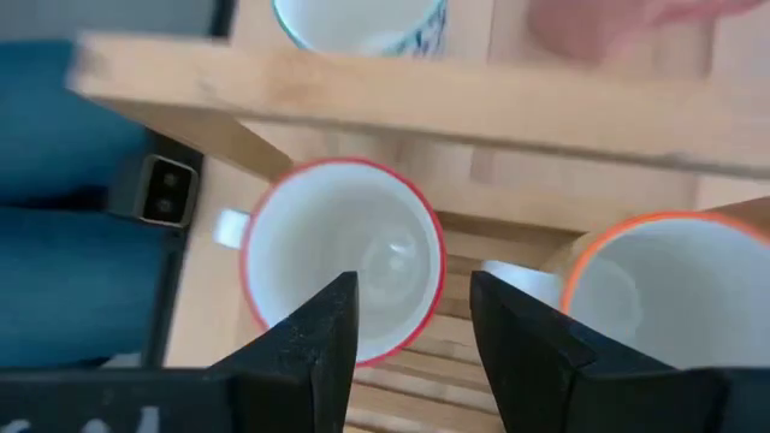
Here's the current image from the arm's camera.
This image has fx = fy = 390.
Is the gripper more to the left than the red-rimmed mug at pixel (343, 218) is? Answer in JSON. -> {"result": false}
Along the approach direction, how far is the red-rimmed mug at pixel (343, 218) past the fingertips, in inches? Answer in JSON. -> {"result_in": 3.0}
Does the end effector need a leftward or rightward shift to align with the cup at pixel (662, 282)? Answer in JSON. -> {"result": "right"}
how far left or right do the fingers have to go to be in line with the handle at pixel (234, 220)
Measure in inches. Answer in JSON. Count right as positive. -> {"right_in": -3.0}
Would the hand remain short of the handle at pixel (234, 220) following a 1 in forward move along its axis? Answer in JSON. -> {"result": true}
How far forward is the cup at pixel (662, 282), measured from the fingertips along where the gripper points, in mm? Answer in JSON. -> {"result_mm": 74}
